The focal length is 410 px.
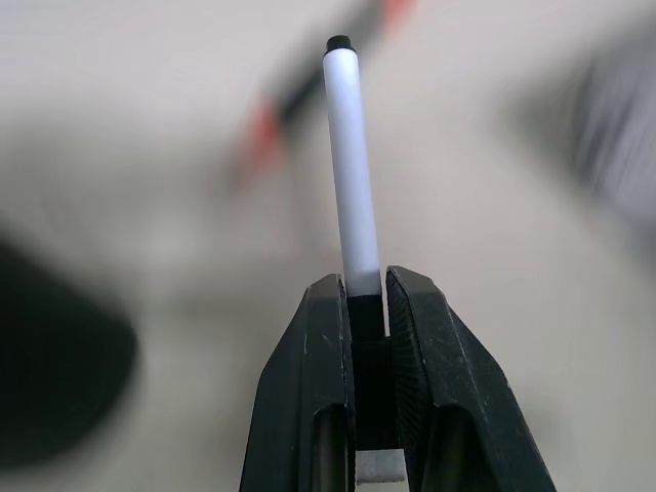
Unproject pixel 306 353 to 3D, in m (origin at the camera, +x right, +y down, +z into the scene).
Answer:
(-0.003, 0.018, 0.068)

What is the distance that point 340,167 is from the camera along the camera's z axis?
0.331 ft

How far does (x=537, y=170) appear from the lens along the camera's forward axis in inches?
6.08

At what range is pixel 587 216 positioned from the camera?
0.478 ft

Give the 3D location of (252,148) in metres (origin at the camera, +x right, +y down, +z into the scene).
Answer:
(-0.032, -0.042, 0.173)

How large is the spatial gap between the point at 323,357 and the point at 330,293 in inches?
0.74

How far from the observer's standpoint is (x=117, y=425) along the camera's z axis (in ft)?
0.411

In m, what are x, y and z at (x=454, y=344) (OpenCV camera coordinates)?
(0.021, 0.016, 0.067)

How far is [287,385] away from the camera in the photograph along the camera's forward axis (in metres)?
0.065

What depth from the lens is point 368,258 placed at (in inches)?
3.80

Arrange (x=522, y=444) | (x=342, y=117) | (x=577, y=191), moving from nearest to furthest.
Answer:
(x=522, y=444), (x=342, y=117), (x=577, y=191)

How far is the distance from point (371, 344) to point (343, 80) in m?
0.065

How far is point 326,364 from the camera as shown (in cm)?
6.5

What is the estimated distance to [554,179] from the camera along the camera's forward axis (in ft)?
0.500

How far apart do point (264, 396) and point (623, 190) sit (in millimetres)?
152

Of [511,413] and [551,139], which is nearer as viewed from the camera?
[511,413]

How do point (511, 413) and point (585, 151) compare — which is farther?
point (585, 151)

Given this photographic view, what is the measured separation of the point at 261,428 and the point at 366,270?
4.6 cm

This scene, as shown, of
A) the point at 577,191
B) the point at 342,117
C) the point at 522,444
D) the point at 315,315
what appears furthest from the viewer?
the point at 577,191

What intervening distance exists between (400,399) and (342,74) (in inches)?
3.06

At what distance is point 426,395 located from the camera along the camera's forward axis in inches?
2.38

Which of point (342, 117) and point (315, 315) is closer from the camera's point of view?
point (315, 315)
